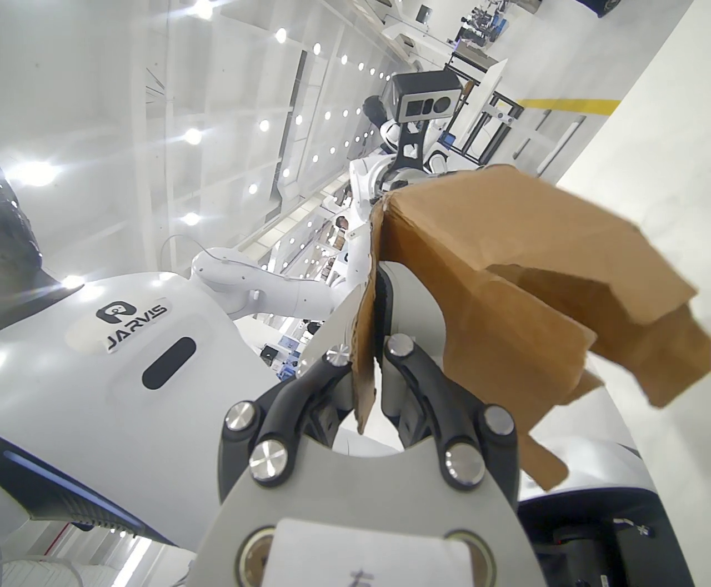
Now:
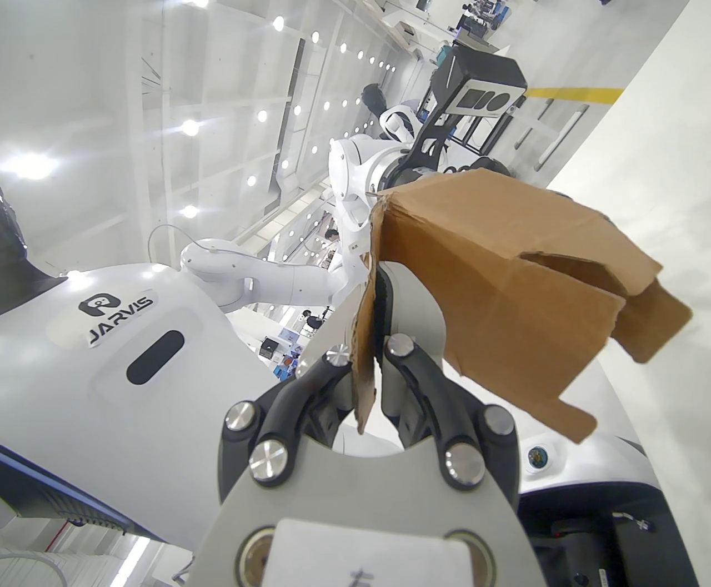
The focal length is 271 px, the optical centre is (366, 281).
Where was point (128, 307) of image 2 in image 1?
[143, 314]
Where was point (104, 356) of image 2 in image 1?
[121, 361]
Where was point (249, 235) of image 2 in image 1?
[250, 242]
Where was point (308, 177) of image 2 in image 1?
[308, 185]
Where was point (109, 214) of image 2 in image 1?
[111, 220]
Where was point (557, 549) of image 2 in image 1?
[558, 556]
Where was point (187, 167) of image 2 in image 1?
[189, 174]
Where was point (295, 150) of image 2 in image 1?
[296, 159]
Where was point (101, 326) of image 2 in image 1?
[118, 332]
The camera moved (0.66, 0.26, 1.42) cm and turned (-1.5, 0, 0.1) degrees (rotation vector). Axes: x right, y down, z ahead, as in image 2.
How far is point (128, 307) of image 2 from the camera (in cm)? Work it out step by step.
In image 1: (143, 314)
Lens distortion: too large to triangulate
Depth by eye ≈ 26.7 cm
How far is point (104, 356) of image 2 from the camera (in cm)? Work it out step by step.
In image 1: (121, 361)
Lens distortion: too large to triangulate
Depth by eye ≈ 23.1 cm
